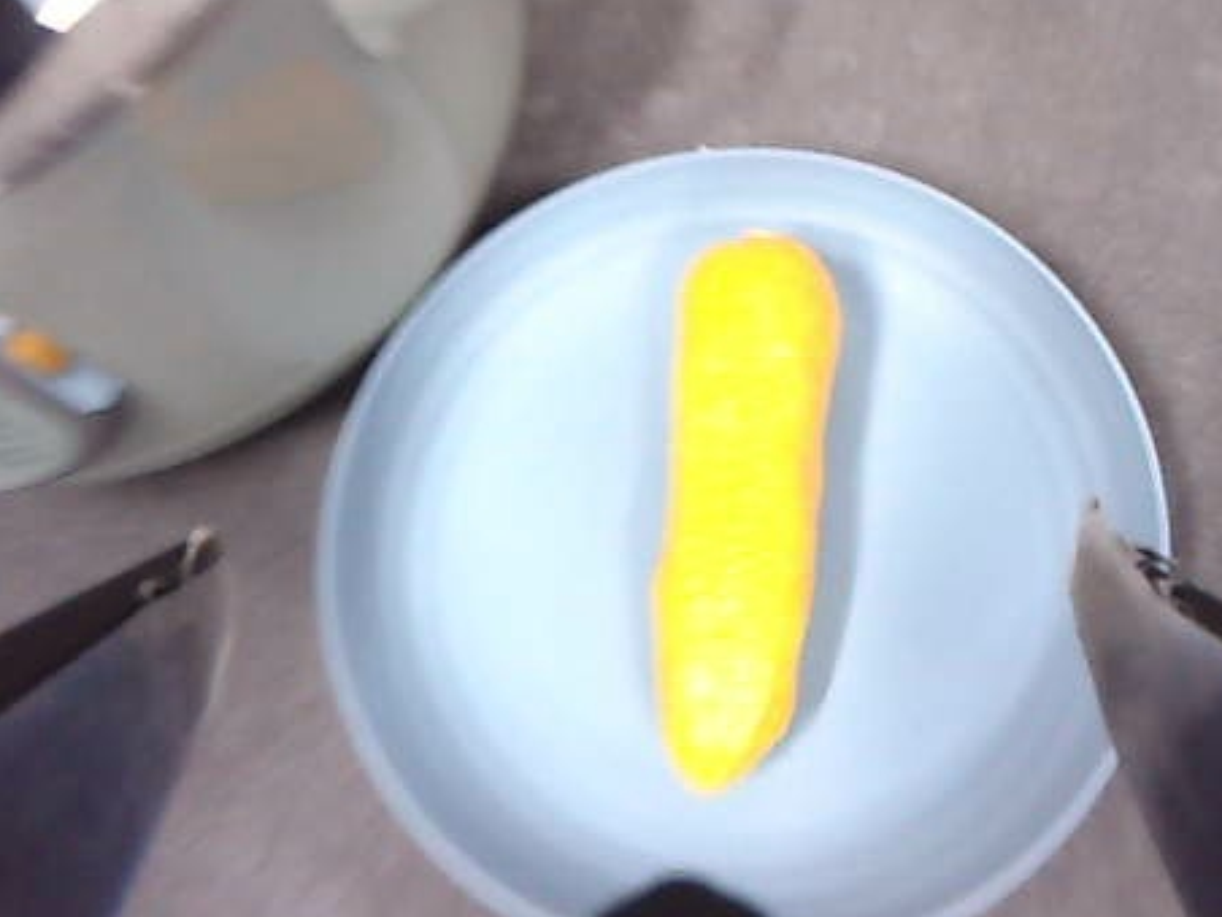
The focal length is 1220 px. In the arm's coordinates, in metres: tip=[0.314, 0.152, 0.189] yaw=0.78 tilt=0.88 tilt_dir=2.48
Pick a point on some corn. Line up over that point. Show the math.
Corn: pixel (744, 501)
Spot straight below the gripper: (763, 795)
Gap right in the picture ≈ 0.000 m
Gap up in the picture ≈ 0.056 m
Picture right, in the arm's axes = (cos(yaw), sin(yaw)) = (cos(0.78), sin(0.78)) = (0.711, 0.703)
Picture up, in the arm's axes = (-sin(yaw), cos(yaw)) = (-0.703, 0.711)
Move = gap right × picture right + gap up × picture up = 0.000 × (0.711, 0.703) + 0.056 × (-0.703, 0.711) = (-0.039, 0.040) m
Target = tip + move = (0.314, 0.152) + (-0.039, 0.040) = (0.275, 0.192) m
Distance to move = √((-0.039)² + 0.040²) = 0.056 m
Lined up to begin with (within 0.02 m)? 0.056 ≥ 0.02, so no
